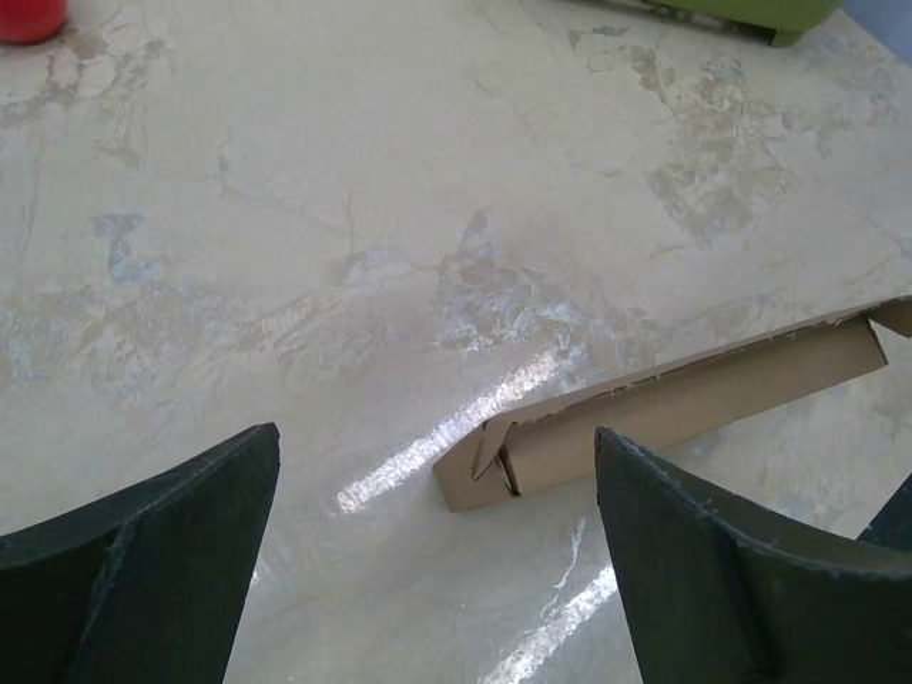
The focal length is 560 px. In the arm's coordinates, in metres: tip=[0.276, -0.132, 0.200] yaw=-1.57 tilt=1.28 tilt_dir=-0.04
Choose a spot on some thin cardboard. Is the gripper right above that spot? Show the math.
Thin cardboard: at (533, 448)
Spot straight below the gripper: (401, 526)
Gap right in the picture ≈ 0.044 m
Gap up in the picture ≈ 0.014 m
Picture right, in the arm's axes = (cos(yaw), sin(yaw)) = (cos(-1.57), sin(-1.57)) = (0.001, -1.000)
Picture up, in the arm's axes = (-sin(yaw), cos(yaw)) = (1.000, 0.001)
Move = gap right × picture right + gap up × picture up = 0.044 × (0.001, -1.000) + 0.014 × (1.000, 0.001) = (0.014, -0.044) m
Goal = tip + move = (0.276, -0.132) + (0.014, -0.044) = (0.290, -0.176) m
Distance to move = √(0.014² + (-0.044)²) = 0.046 m
Lined up (within 0.02 m)? 0.046 ≥ 0.02, so no
